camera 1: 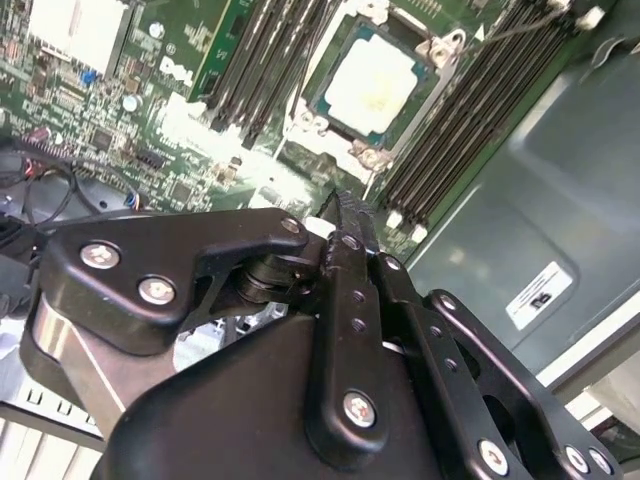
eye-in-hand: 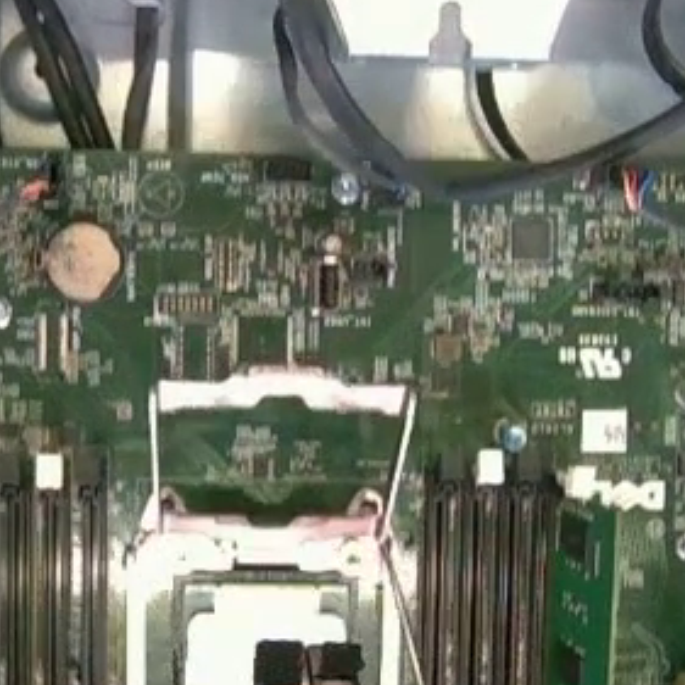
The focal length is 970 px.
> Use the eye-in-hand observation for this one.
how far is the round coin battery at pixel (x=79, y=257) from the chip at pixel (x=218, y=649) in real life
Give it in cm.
11.2 cm
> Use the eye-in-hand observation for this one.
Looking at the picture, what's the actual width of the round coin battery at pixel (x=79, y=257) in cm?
2.1 cm
